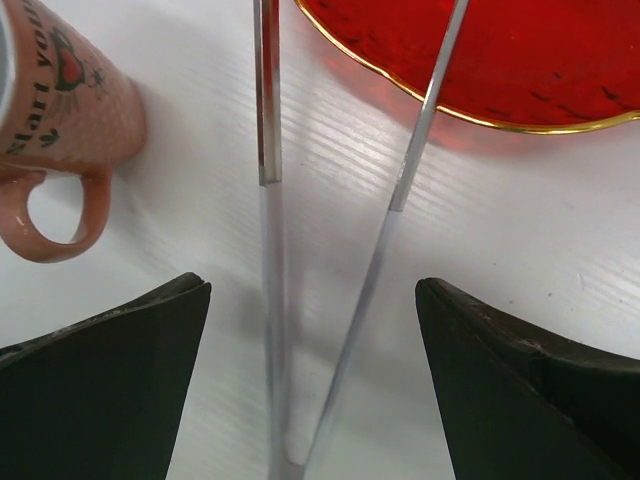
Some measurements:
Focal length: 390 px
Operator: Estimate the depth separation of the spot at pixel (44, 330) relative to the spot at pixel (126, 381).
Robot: Something like 12.1 cm.
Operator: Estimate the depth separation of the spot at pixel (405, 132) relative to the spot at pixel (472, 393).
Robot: Something like 8.2 cm.
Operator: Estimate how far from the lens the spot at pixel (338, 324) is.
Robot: 18.9 cm, roughly.
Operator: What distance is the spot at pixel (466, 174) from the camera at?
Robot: About 17.8 cm.
